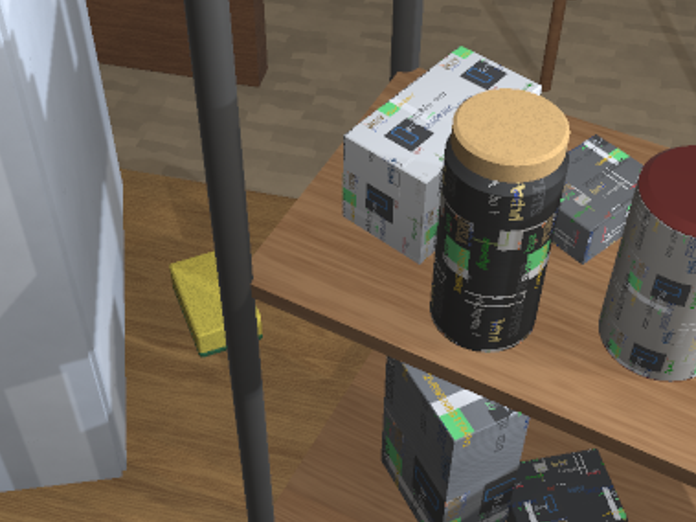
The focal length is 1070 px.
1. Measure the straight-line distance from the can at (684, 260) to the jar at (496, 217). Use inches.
3.6
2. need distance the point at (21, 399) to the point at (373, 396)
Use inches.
12.2
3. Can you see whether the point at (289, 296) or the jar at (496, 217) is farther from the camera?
point at (289, 296)
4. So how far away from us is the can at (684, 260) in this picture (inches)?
20.8
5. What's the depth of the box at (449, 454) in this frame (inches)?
29.8
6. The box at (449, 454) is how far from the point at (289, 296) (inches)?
7.7
